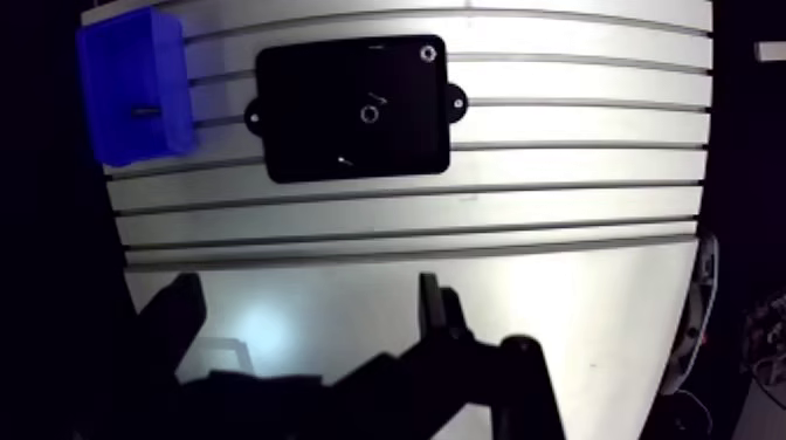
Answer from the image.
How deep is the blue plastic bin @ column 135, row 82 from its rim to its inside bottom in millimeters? 72
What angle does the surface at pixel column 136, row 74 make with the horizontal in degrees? 5
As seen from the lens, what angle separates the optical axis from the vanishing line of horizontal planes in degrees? 72
